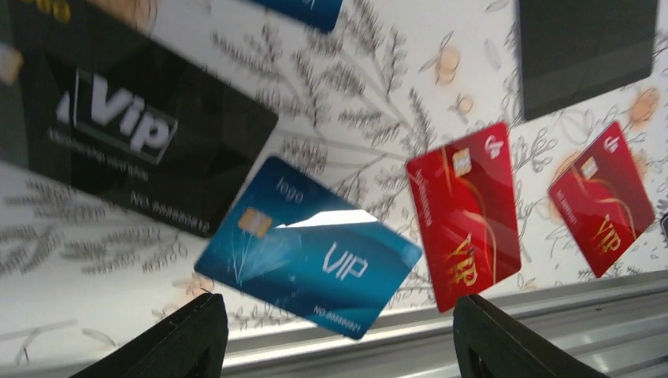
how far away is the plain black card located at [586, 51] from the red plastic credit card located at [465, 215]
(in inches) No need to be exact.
4 inches.
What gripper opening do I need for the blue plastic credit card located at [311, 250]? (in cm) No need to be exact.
5 centimetres.
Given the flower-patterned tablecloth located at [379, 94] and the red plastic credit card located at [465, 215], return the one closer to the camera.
The flower-patterned tablecloth.
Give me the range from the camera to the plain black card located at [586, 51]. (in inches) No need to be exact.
6 inches.
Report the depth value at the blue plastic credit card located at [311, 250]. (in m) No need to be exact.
0.14 metres.
